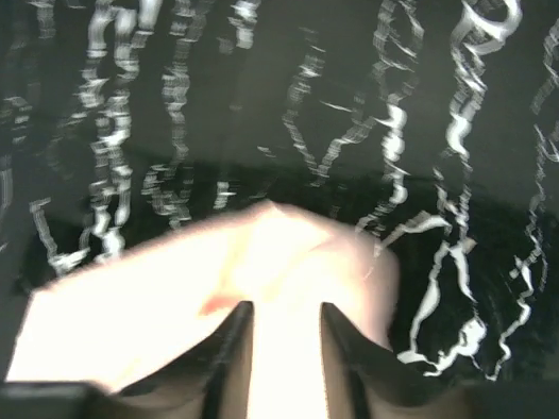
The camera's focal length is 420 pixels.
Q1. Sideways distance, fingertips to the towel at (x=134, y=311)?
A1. 9.6 cm left

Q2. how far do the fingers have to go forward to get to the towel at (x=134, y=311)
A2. 6.1 cm

